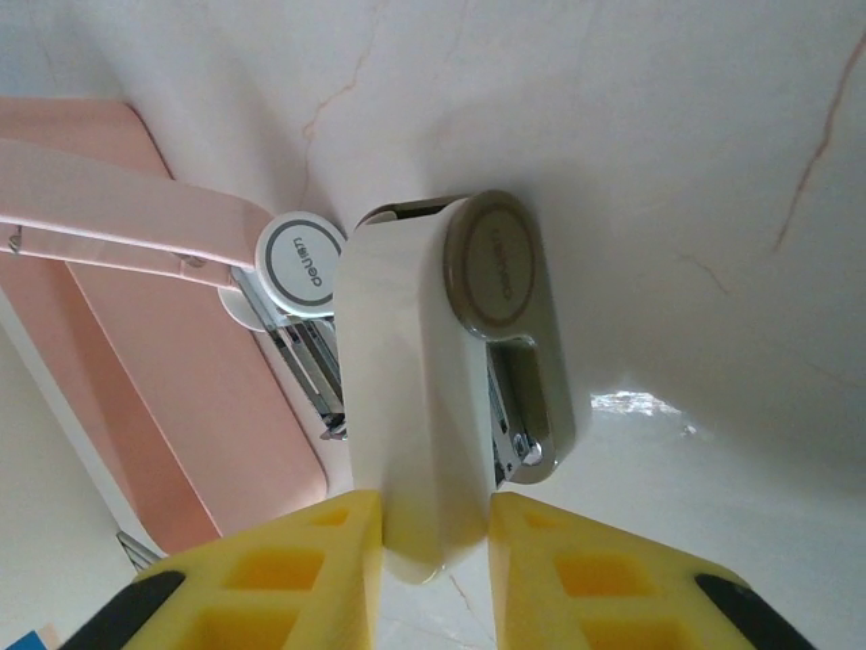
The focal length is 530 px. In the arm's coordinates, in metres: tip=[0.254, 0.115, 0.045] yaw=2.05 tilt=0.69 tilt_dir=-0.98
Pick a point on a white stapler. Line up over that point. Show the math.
White stapler: at (406, 381)
Where the gripper would land: (437, 515)
Gap right in the image ~ -0.007 m
Gap up in the image ~ 0.025 m
Image right, in the arm's axes = (cos(yaw), sin(yaw)) = (cos(2.05), sin(2.05)) = (-0.461, 0.887)
Image up, in the arm's axes = (-sin(yaw), cos(yaw)) = (-0.887, -0.461)
Move = gap right * image right + gap up * image up = -0.007 * (-0.461, 0.887) + 0.025 * (-0.887, -0.461) = (-0.019, -0.018) m
New position = tip + move = (0.254, 0.115) + (-0.019, -0.018) = (0.235, 0.097) m
Length of the move = sqrt((-0.019)**2 + (-0.018)**2) = 0.026 m
Lined up to begin with (within 0.02 m)? 0.026 >= 0.02, so no
